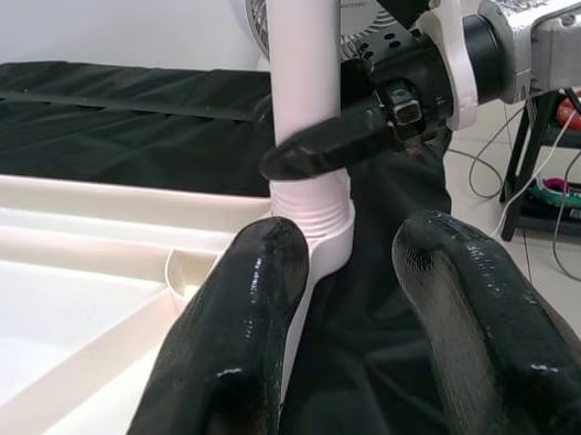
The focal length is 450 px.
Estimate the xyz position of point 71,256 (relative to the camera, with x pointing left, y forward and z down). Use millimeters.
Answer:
(132, 278, 23)

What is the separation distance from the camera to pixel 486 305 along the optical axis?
2.48 inches

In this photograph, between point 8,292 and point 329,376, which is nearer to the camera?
point 329,376

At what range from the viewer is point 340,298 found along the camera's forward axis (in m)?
0.242

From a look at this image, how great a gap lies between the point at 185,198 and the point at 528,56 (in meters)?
0.214

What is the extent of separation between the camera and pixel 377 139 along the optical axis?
215mm

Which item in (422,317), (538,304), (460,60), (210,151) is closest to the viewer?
(538,304)

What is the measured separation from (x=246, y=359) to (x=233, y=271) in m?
0.018

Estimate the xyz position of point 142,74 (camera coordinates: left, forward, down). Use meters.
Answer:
(0.176, 0.537, -0.171)

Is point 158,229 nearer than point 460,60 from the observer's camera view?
No

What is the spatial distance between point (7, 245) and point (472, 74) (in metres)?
0.289

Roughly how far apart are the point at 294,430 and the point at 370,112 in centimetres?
14.7

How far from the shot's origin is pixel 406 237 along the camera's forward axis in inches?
3.72

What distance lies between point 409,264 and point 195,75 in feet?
1.550

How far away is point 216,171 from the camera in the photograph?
0.359 metres

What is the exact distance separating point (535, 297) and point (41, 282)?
28.3 centimetres

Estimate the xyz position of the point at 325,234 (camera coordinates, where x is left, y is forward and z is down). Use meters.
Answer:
(-0.020, 0.252, 0.009)

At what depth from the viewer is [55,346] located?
23.9 centimetres

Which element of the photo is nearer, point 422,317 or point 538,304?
point 538,304

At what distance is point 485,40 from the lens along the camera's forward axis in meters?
0.215

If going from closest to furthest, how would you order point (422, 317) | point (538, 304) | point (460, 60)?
point (538, 304) < point (422, 317) < point (460, 60)

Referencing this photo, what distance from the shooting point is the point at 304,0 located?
0.615 feet

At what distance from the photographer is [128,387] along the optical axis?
0.215 meters
